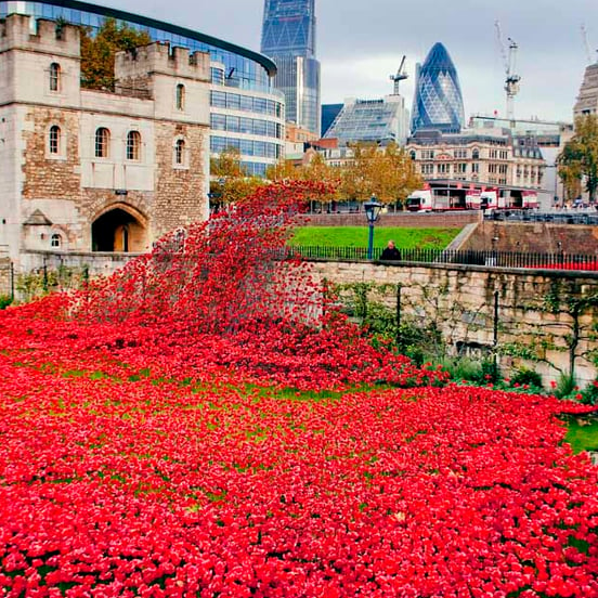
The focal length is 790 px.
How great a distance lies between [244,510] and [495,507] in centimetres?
303

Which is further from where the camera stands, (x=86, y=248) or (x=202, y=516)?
(x=86, y=248)

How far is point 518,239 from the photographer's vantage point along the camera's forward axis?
3577 centimetres

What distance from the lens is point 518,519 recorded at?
9.22 m

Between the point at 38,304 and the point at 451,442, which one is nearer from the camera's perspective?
the point at 451,442

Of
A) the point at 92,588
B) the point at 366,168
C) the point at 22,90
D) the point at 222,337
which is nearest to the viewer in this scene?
the point at 92,588

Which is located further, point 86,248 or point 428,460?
point 86,248

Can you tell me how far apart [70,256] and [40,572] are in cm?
2044

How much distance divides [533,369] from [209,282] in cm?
883

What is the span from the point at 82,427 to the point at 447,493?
6.16 meters

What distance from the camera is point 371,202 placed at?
2072cm

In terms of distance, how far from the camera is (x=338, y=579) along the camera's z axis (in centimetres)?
788

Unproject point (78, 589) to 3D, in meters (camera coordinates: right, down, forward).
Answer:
(-2.13, 2.80, 7.67)

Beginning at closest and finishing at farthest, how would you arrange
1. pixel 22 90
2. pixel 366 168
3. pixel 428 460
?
pixel 428 460
pixel 22 90
pixel 366 168

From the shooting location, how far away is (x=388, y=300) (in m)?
19.7

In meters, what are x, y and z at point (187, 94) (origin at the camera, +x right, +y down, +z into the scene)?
(-5.08, -9.34, 36.04)

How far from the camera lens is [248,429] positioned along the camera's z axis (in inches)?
515

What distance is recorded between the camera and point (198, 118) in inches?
1440

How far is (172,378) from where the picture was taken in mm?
17022

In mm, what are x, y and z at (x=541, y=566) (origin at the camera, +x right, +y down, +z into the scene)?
(2420, 2669, 7898)

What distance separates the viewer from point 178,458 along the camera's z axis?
37.3 ft

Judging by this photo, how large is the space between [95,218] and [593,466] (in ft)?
86.7

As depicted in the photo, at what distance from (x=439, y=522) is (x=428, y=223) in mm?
30264
